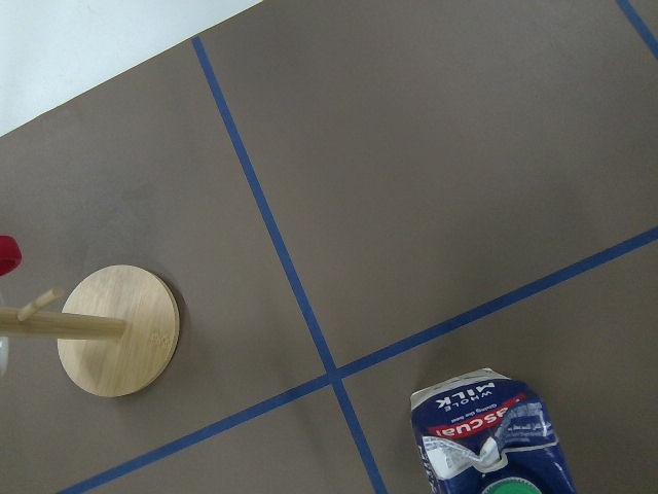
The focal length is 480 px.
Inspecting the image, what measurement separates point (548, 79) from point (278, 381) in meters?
0.385

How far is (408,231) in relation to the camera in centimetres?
45.3

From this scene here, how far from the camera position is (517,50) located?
46.8 centimetres

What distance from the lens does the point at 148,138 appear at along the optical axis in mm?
521

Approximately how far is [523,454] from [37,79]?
651mm

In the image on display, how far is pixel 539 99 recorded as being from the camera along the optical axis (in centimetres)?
45.6

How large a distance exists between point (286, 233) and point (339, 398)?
6.50 inches

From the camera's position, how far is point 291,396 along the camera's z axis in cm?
44.2

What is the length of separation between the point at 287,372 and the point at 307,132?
9.41 inches

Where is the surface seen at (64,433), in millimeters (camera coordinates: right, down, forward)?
(-262, 182, 471)

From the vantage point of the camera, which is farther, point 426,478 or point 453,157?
point 453,157

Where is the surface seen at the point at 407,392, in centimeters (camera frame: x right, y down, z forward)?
(6.9, 12.7, 42.5)

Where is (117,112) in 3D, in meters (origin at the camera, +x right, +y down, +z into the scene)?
(-0.237, -0.153, 0.534)

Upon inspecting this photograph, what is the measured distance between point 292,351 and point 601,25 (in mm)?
431

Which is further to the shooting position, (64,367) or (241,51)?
(241,51)

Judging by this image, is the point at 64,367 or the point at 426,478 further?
the point at 64,367

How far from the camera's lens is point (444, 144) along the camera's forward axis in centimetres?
46.3

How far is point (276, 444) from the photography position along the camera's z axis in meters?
0.436

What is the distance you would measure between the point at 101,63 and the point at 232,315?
35.4cm

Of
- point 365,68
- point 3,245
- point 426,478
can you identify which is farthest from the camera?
point 365,68

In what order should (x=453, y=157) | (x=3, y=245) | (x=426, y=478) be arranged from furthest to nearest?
(x=453, y=157) > (x=426, y=478) > (x=3, y=245)

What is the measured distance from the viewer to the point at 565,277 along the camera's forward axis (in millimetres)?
421

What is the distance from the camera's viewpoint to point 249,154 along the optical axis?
496 mm
